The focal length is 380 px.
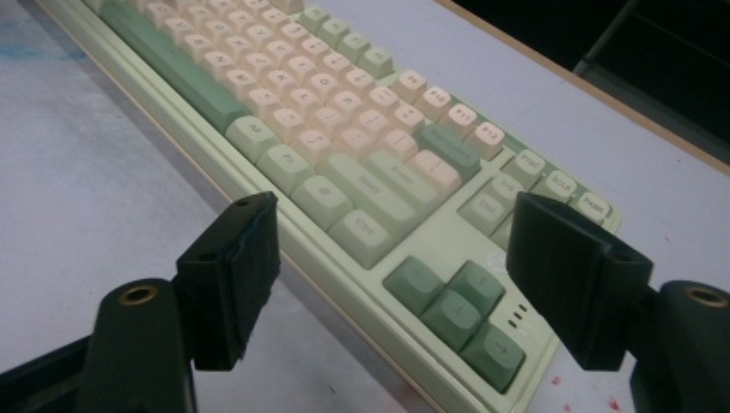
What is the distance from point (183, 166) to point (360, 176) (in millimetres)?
89

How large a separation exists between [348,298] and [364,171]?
0.194 ft

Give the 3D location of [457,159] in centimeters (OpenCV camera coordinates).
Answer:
(4.8, -2.4, 19.2)

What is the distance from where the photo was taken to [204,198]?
0.175 metres

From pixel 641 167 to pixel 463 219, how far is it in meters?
0.238

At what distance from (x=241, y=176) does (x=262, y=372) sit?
0.081 meters

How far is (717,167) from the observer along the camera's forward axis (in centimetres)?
37.1

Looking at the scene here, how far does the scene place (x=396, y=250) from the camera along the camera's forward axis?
15.7cm

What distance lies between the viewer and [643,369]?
66mm

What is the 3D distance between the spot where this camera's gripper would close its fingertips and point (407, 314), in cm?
4.4

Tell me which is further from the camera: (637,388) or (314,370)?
(314,370)

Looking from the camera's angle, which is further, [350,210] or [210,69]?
[210,69]

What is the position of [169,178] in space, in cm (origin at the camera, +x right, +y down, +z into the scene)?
(-9.2, -1.3, 17.7)

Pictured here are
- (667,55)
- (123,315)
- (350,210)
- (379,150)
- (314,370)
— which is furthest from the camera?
(667,55)

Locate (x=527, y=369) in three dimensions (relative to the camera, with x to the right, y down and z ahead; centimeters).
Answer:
(6.0, 6.0, 13.7)

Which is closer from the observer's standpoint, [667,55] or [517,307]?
[517,307]

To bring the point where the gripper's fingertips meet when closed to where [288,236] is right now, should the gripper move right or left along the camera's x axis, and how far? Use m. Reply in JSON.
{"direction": "left", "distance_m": 0.040}

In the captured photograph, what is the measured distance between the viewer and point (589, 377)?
0.170 metres

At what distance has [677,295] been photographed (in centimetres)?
6.4

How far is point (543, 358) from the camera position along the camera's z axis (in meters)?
0.142

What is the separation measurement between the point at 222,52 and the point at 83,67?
0.079 metres

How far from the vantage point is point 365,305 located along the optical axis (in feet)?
0.460

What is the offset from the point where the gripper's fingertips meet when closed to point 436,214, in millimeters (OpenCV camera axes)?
(25, -3, 62)

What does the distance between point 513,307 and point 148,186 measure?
0.554ft

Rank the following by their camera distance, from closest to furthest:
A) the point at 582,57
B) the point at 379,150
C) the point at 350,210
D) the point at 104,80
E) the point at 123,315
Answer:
the point at 123,315
the point at 350,210
the point at 379,150
the point at 104,80
the point at 582,57

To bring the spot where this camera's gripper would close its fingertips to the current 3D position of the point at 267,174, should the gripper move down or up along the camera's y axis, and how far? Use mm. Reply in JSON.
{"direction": "up", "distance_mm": 21}

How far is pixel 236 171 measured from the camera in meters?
0.166
